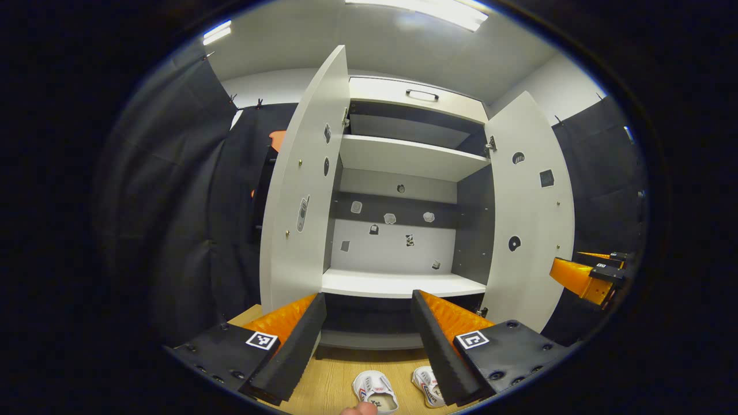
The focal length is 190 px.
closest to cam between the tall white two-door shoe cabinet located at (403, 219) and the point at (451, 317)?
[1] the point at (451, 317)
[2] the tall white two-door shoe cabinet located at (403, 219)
1

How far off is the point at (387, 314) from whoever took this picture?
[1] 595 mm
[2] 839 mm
1

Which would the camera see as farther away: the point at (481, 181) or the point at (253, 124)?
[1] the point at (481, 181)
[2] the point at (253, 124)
2

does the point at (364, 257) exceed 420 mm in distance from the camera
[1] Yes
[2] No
1

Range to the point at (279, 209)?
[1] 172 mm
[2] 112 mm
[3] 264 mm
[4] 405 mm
1

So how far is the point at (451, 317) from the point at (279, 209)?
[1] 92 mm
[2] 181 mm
2

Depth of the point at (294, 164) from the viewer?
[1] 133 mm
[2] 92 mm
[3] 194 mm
3

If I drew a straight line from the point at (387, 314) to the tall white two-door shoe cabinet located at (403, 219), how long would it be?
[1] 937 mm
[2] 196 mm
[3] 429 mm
3

